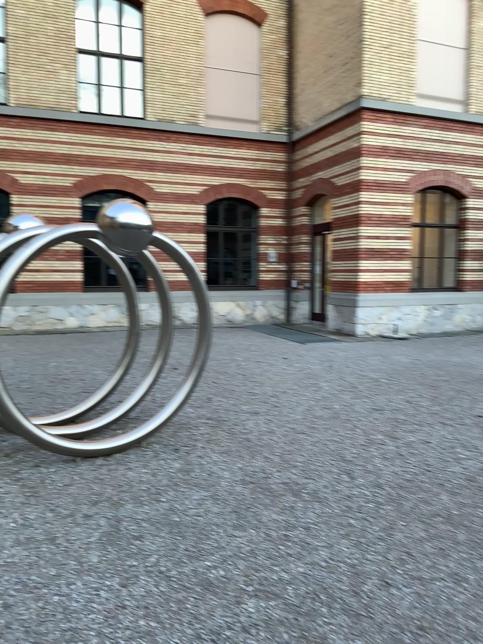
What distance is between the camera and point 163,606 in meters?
2.56

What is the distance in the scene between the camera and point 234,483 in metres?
3.98

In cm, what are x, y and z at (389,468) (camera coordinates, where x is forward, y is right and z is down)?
(428, 119, 122)

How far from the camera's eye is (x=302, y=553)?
3.03 metres

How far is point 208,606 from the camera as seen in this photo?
101 inches

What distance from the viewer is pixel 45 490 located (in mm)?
3818

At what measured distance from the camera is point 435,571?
2885 mm

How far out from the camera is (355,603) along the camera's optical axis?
2.60 meters

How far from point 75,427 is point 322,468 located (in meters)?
2.22

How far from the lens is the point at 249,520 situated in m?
3.41

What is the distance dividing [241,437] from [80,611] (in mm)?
2543

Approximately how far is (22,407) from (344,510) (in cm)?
308

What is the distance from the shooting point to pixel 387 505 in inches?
143

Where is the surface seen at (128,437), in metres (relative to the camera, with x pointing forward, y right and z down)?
(4.79, -1.00, 1.10)

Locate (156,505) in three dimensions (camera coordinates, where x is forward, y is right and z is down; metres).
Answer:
(3.60, -0.57, 1.28)
